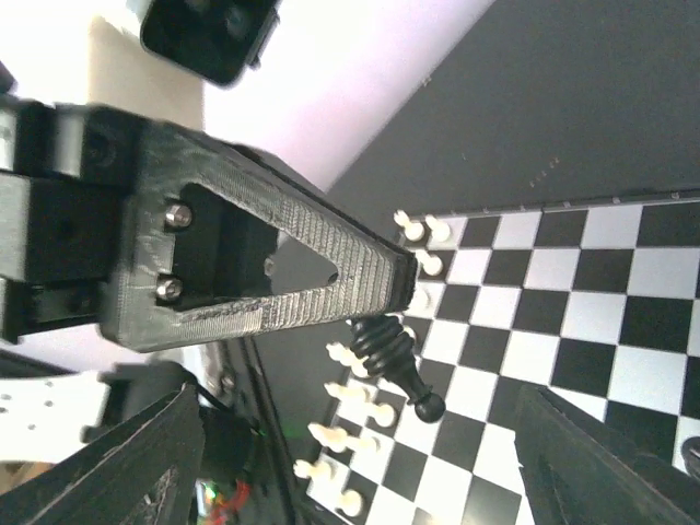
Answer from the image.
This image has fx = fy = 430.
[request] Tell me the sideways distance I'd have to cover to line up with the chessboard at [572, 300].
[reply] Right 0.14 meters
[request] if the hand moves 0.092 meters straight ahead, does it still fall short of the chessboard
Reply YES or NO.
[reply] YES
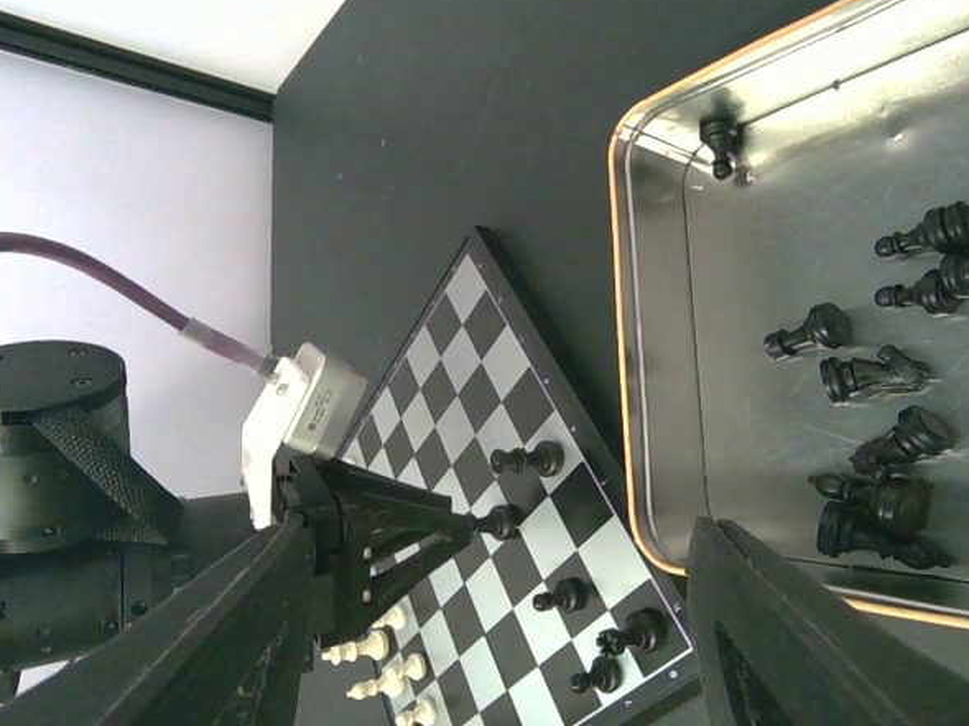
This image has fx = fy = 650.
[request] Tell me the sideways distance I'd have to cover to line up with the chessboard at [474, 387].
[reply] Left 0.01 meters
[request] if the hand moves 0.2 meters straight ahead, does it still fall short of the tiny black pawn at [606, 672]
Reply YES or NO.
[reply] NO
